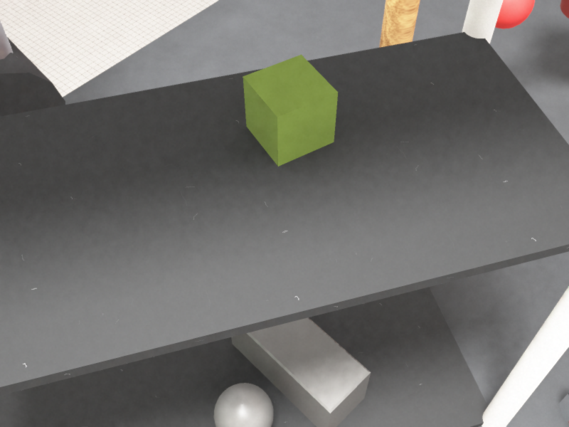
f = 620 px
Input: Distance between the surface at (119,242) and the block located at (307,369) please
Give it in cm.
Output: ~21.0 centimeters
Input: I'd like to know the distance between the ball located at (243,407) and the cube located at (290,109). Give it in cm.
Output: I get 23.5 centimeters.
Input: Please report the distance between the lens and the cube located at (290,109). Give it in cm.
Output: Around 28.0 centimeters.
